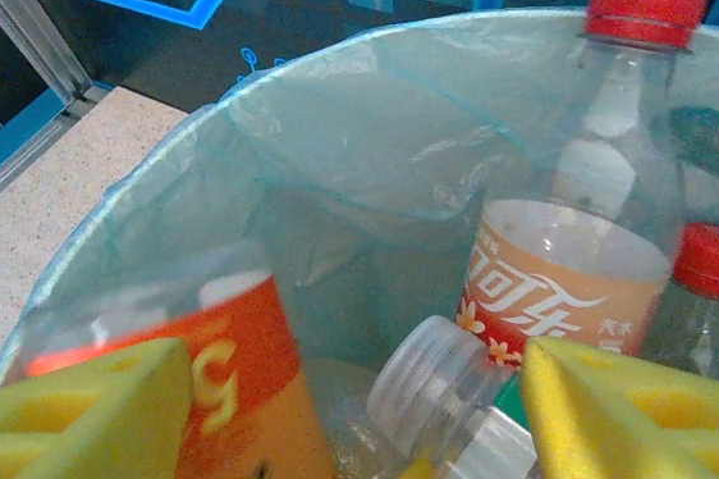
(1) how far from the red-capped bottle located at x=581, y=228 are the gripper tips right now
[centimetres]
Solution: about 9.4 cm
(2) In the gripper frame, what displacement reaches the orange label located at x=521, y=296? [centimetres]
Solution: right: 5.0 cm; down: 2.6 cm; forward: 5.1 cm
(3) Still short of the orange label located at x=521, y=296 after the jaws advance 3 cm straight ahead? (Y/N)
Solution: Y
